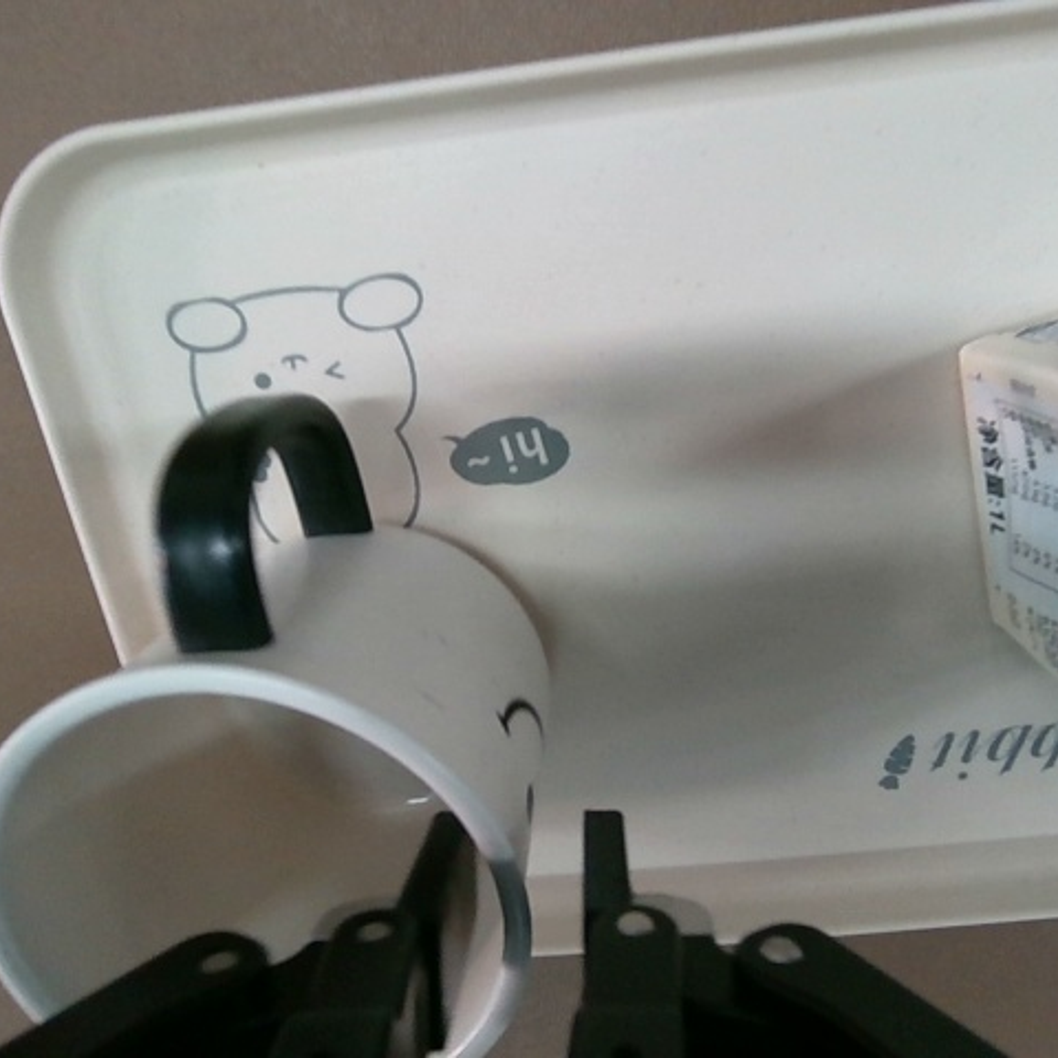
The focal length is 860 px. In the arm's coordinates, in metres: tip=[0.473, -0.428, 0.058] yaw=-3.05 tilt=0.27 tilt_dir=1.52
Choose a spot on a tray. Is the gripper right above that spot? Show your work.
Tray: at (642, 307)
Going straight down, the gripper lands at: (528, 861)
Error right in the picture ≈ 0.023 m
Error up in the picture ≈ 0.097 m
Picture right, in the arm's axes = (cos(yaw), sin(yaw)) = (cos(-3.05), sin(-3.05)) = (-0.996, -0.091)
Picture up, in the arm's axes = (-sin(yaw), cos(yaw)) = (0.091, -0.996)
Move = error right * picture right + error up * picture up = 0.023 * (-0.996, -0.091) + 0.097 * (0.091, -0.996) = (-0.014, -0.099) m
Goal = tip + move = (0.473, -0.428) + (-0.014, -0.099) = (0.459, -0.527) m
Length of the move = sqrt((-0.014)^2 + (-0.099)^2) = 0.100 m
Lined up (within 0.02 m)? 0.100 >= 0.02, so no
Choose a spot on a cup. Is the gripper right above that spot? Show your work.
Cup: at (250, 781)
Going straight down, the gripper lands at: (528, 861)
Error right in the picture ≈ -0.075 m
Error up in the picture ≈ -0.013 m (measured parallel to the ground, though from here the point appears above the landing spot)
Picture right, in the arm's axes = (cos(yaw), sin(yaw)) = (cos(-3.05), sin(-3.05)) = (-0.996, -0.091)
Picture up, in the arm's axes = (-sin(yaw), cos(yaw)) = (0.091, -0.996)
Move = error right * picture right + error up * picture up = -0.075 * (-0.996, -0.091) + (-0.013) * (0.091, -0.996) = (0.074, 0.020) m
Goal = tip + move = (0.473, -0.428) + (0.074, 0.020) = (0.547, -0.408) m
Length of the move = sqrt(0.074^2 + 0.020^2) = 0.077 m
Lined up (within 0.02 m)? 0.077 >= 0.02, so no
